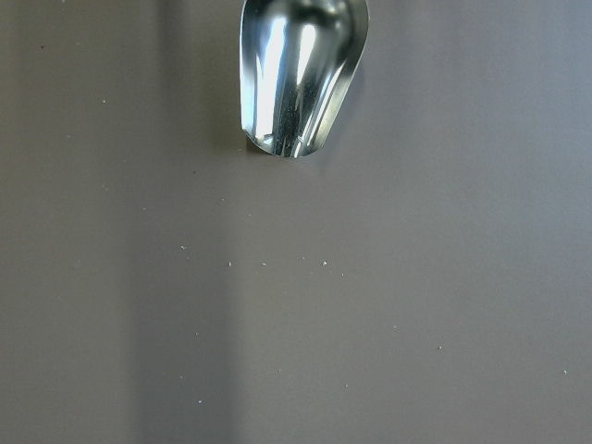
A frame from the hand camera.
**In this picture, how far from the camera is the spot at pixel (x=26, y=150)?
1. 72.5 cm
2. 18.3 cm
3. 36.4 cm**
3. 36.4 cm

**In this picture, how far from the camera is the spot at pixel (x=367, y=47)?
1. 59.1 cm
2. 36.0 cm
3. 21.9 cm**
2. 36.0 cm

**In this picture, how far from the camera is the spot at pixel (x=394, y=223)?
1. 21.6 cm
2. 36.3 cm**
2. 36.3 cm

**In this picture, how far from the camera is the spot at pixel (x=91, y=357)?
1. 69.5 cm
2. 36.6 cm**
2. 36.6 cm

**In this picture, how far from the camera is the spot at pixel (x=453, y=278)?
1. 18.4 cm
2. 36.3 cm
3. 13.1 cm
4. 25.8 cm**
2. 36.3 cm

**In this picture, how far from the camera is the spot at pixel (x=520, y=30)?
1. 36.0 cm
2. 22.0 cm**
1. 36.0 cm

